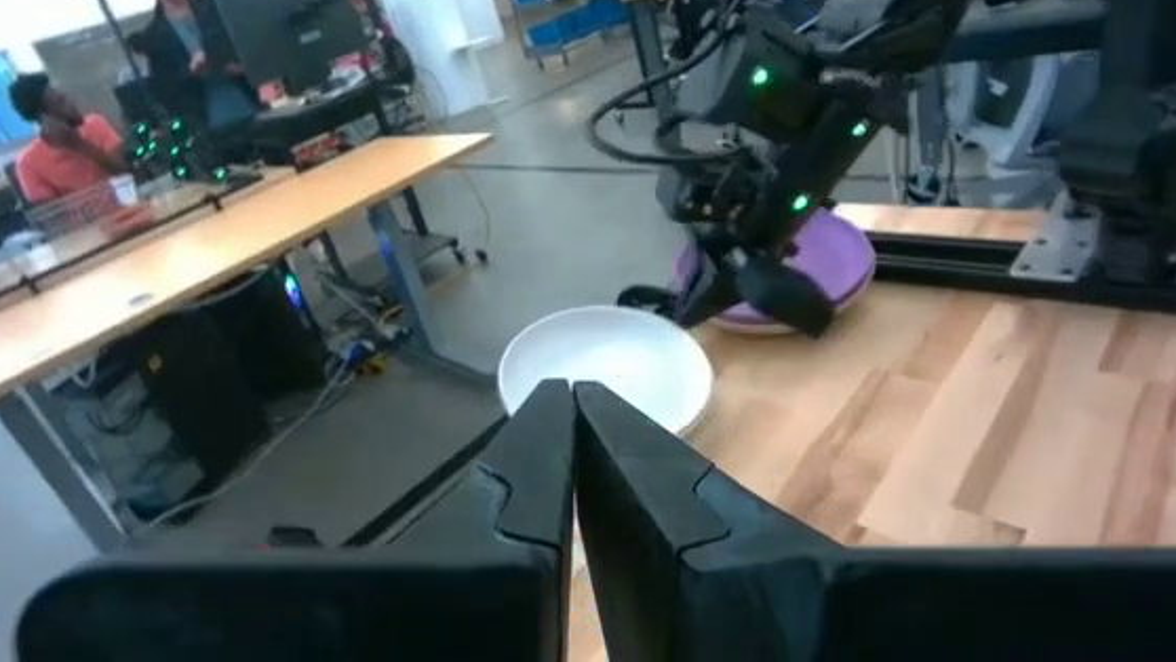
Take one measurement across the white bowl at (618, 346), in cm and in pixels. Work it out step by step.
Actual size ≈ 19.6 cm
Edge pixels: (504, 353), (711, 377)
Apparent size = √((711 − 504)² + (377 − 353)²) = 208 px
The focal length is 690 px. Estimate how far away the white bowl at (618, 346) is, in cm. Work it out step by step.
Distance from the camera = focal length × actual size ÷ apparent size = 690 × 19.6 ÷ 208 = 65.0 cm
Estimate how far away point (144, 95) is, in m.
2.914
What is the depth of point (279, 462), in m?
2.326
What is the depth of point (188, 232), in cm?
217.1
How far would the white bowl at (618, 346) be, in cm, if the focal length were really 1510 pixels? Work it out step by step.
Distance from the camera = focal length × actual size ÷ apparent size = 1510 × 19.6 ÷ 208 = 142.3 cm
